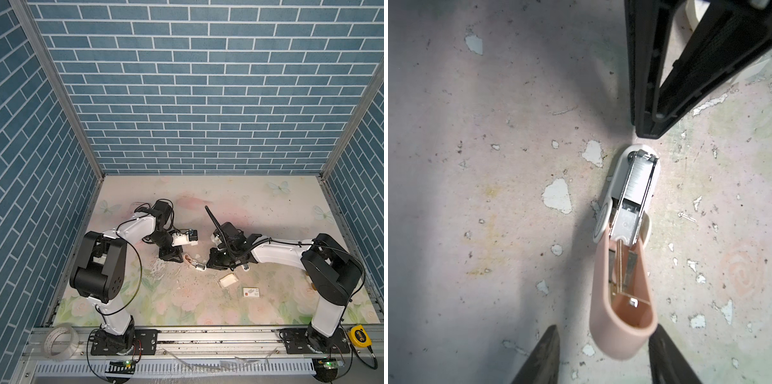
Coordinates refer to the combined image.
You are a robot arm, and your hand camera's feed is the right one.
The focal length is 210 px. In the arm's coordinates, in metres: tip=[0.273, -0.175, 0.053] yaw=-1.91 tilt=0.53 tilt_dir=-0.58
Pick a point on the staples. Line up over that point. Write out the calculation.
Staples: at (637, 181)
Where the gripper would land: (591, 297)
Offset right in the image ≈ 0.027 m
Offset up in the image ≈ 0.068 m
Image right, in the arm's axes = (cos(yaw), sin(yaw)) = (cos(-1.91), sin(-1.91)) = (-0.333, -0.943)
Image up, in the arm's axes = (-sin(yaw), cos(yaw)) = (0.943, -0.333)
Move = offset right × image right + offset up × image up = 0.027 × (-0.333, -0.943) + 0.068 × (0.943, -0.333) = (0.055, -0.048) m
Goal = tip + move = (0.273, -0.175) + (0.055, -0.048) = (0.328, -0.223) m
Length of the move = √(0.055² + (-0.048)²) = 0.073 m
Lined up already (within 0.02 m)? 0.073 ≥ 0.02, so no
